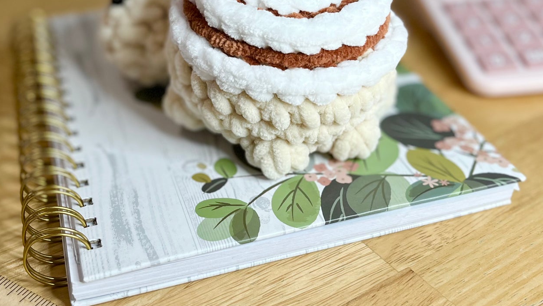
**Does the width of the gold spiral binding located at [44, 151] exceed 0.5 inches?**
yes

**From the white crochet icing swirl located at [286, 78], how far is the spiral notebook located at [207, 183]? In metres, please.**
About 0.072 metres, straight-line.

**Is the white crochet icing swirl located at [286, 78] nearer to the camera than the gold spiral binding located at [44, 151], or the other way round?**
I'd say the white crochet icing swirl.

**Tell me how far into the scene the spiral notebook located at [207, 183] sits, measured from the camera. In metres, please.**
It's roughly 0.454 metres from the lens.

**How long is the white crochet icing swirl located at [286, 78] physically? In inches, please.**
Roughly 3.7 inches.

